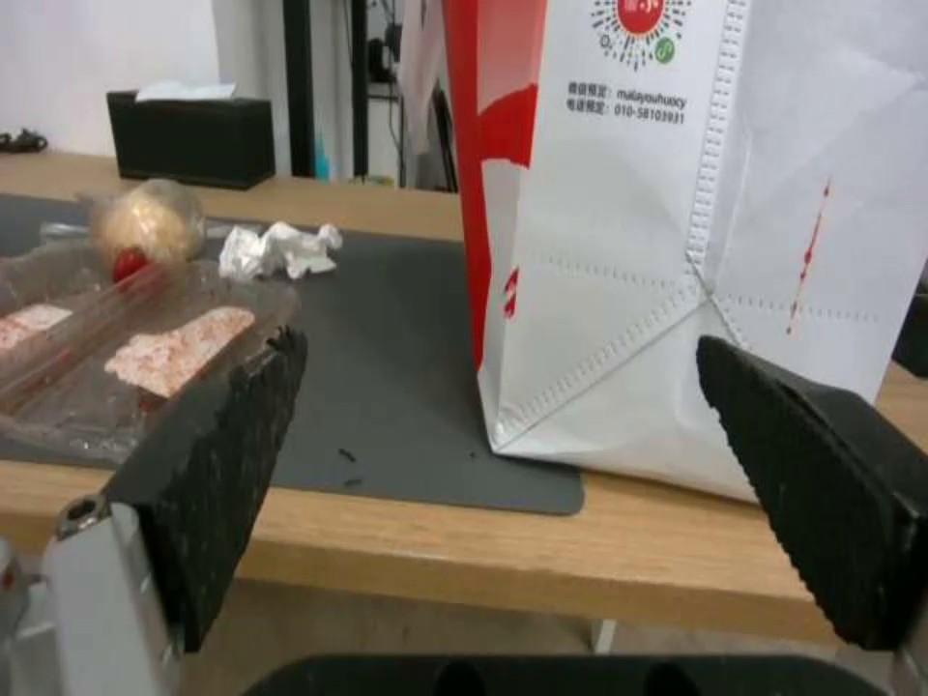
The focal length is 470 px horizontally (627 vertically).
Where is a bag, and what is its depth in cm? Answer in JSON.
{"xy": [687, 170], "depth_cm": 22.6}
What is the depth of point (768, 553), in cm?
26.4
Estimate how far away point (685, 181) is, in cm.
22.7
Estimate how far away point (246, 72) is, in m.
0.953
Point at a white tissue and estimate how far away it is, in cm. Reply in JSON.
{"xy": [249, 254], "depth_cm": 45.8}
